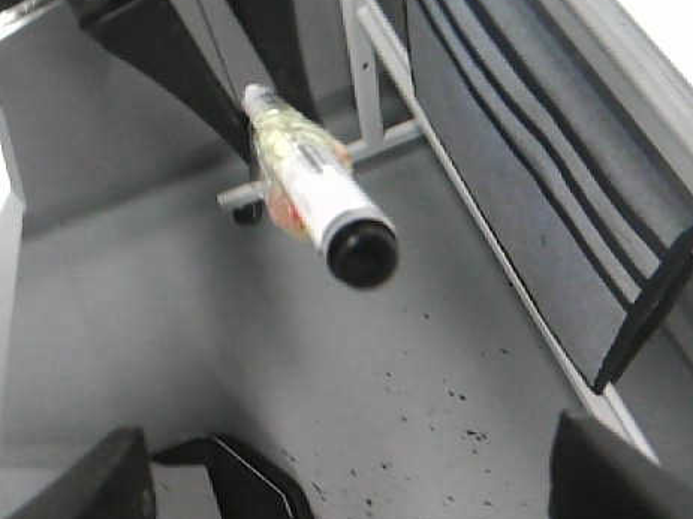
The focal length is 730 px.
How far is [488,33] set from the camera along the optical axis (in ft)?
1.796

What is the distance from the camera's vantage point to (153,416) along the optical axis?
111.8 centimetres

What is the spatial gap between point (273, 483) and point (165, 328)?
34.8 cm

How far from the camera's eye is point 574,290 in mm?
576

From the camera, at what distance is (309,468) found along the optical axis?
1056 millimetres

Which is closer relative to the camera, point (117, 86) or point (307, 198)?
point (307, 198)

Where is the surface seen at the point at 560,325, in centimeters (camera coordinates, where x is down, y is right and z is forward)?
(5.8, 18.9, 64.5)

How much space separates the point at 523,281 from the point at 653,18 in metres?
0.396

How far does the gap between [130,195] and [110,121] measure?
18.3 cm

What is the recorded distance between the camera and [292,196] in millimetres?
161

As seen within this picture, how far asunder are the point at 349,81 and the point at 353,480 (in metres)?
0.594

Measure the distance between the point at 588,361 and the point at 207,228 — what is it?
2.632ft

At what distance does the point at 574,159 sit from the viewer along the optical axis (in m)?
0.490

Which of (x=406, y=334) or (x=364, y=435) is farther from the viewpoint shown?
(x=406, y=334)

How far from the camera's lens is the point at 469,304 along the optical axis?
45.20 inches

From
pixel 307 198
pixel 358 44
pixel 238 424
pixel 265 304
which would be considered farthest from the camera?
pixel 265 304

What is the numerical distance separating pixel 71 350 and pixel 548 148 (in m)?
0.912

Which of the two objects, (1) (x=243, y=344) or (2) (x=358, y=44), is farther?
(1) (x=243, y=344)

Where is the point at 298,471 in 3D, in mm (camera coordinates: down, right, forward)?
(307, -69, 1055)

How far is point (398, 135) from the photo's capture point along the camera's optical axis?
48.54 inches

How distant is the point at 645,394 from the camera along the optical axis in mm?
1032

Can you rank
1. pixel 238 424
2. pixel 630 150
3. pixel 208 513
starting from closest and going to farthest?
pixel 630 150 → pixel 208 513 → pixel 238 424

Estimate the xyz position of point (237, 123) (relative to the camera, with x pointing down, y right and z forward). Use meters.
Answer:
(-0.039, -0.032, 0.214)
